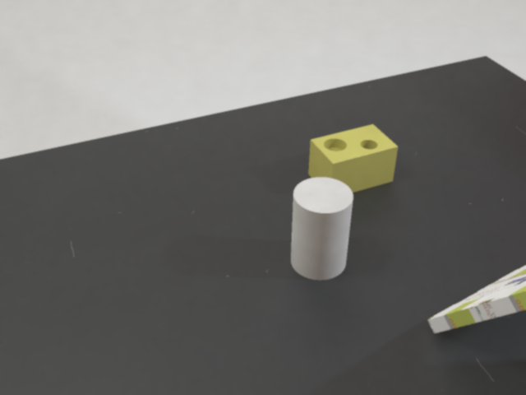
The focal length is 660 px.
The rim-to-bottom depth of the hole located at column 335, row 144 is 1.1 cm.
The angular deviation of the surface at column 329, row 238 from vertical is 0°.
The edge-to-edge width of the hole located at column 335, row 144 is 2.4 cm.
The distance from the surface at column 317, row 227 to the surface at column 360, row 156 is 14.2 cm.
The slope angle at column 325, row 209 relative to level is 3°.
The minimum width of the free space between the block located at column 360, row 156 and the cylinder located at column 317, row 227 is 7.0 cm.
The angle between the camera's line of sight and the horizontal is 38°.
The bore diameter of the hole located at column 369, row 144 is 1.8 cm.
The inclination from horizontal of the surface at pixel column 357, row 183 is 90°.
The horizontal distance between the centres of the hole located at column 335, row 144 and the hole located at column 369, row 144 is 3.5 cm.
